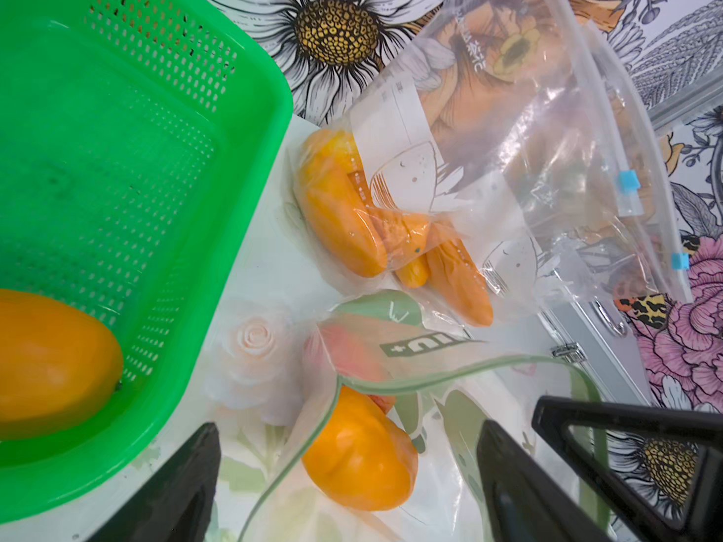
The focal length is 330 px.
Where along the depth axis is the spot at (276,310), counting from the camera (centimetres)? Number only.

34.2

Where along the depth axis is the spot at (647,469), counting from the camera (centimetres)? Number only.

58.3

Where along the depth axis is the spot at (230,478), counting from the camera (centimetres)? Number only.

26.1

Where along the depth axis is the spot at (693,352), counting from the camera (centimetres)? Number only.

55.9

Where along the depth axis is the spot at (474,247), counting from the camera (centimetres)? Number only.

40.6

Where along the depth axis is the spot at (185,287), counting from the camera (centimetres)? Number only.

22.1

